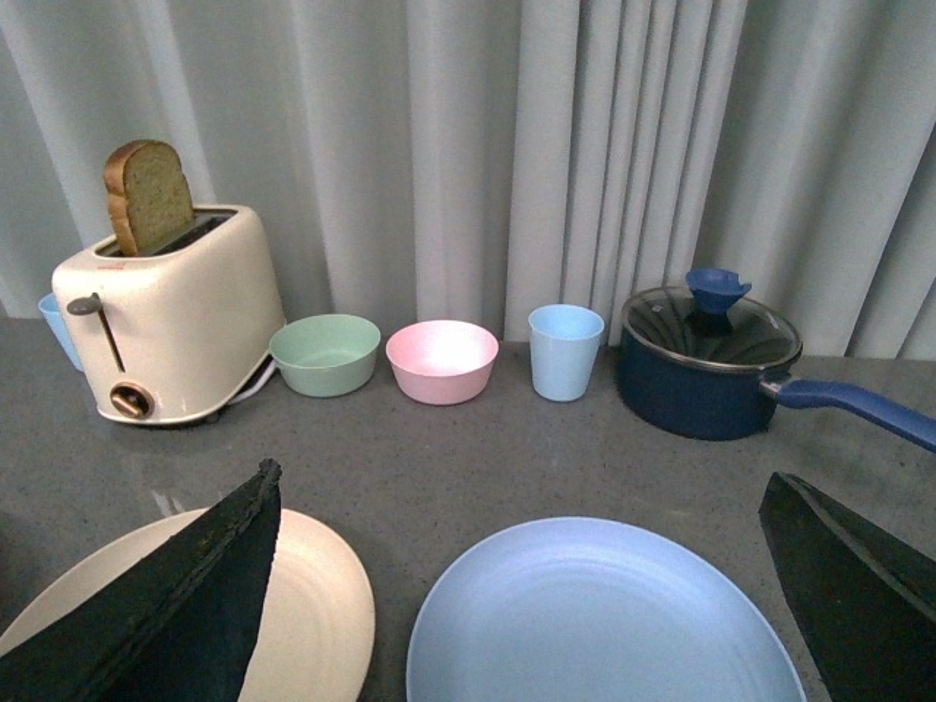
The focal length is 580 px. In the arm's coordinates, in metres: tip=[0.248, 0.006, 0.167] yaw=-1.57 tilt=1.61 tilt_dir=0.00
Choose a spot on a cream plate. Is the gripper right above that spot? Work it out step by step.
Cream plate: pixel (315, 593)
Spot straight below the gripper: below the image
Error right in the image: about -0.118 m
Error up in the image: about 0.191 m
Image right, in the arm's axes = (cos(yaw), sin(yaw)) = (cos(-1.57), sin(-1.57)) = (0.001, -1.000)
Image up, in the arm's axes = (-sin(yaw), cos(yaw)) = (1.000, 0.001)
Move = error right * image right + error up * image up = -0.118 * (0.001, -1.000) + 0.191 * (1.000, 0.001) = (0.191, 0.118) m
New position = tip + move = (0.248, 0.006) + (0.191, 0.118) = (0.439, 0.124) m
Distance to move = sqrt(0.191^2 + 0.118^2) = 0.225 m
Lined up (within 0.02 m)? 0.225 >= 0.02, so no
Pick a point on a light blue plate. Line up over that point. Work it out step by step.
Light blue plate: pixel (607, 616)
Spot straight below the gripper: below the image
Error right in the image: about 0.075 m
Error up in the image: about 0.180 m
Image right, in the arm's axes = (cos(yaw), sin(yaw)) = (cos(-1.57), sin(-1.57)) = (0.001, -1.000)
Image up, in the arm's axes = (-sin(yaw), cos(yaw)) = (1.000, 0.001)
Move = error right * image right + error up * image up = 0.075 * (0.001, -1.000) + 0.180 * (1.000, 0.001) = (0.180, -0.075) m
New position = tip + move = (0.248, 0.006) + (0.180, -0.075) = (0.428, -0.069) m
Distance to move = sqrt(0.180^2 + (-0.075)^2) = 0.195 m
Lined up before moving (within 0.02 m)? 0.195 >= 0.02, so no
